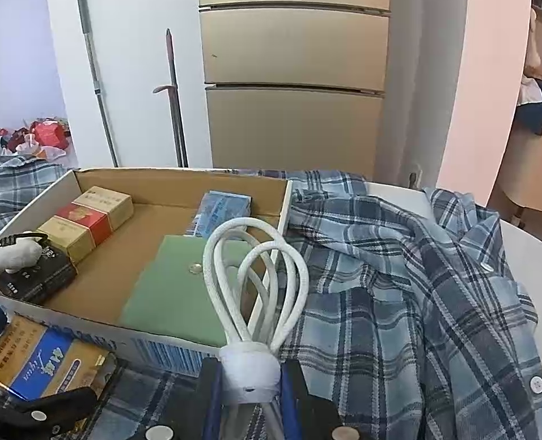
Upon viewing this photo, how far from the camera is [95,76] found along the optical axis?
146.4cm

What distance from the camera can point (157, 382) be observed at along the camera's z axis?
18.4 cm

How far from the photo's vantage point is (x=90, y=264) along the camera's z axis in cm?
26.9

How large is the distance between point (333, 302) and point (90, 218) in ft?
0.728

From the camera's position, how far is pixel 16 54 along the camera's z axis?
2.244m

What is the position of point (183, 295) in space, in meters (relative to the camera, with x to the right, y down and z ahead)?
(-0.054, 0.046, 0.205)

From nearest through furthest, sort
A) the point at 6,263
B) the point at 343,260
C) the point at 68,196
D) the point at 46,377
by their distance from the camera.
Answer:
the point at 46,377 < the point at 6,263 < the point at 343,260 < the point at 68,196

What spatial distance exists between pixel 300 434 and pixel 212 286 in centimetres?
6.5

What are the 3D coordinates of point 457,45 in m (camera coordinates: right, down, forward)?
(0.601, -0.588, 0.909)

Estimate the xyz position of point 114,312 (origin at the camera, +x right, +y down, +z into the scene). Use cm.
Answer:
(-11.3, 6.5, 22.7)

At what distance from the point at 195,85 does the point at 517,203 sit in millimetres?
1430

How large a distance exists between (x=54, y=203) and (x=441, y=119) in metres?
1.188

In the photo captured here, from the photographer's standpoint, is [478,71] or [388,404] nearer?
[388,404]

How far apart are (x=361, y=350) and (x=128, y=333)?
0.142 meters

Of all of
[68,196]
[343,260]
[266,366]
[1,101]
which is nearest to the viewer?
[266,366]

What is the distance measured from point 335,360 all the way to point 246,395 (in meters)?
0.117

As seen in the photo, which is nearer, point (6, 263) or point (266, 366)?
point (266, 366)

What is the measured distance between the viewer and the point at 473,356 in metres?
0.165

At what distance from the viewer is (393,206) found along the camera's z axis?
28.0 centimetres

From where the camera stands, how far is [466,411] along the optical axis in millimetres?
146

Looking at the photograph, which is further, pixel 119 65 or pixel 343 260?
pixel 119 65

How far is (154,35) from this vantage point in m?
1.351

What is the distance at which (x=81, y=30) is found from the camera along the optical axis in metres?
1.313
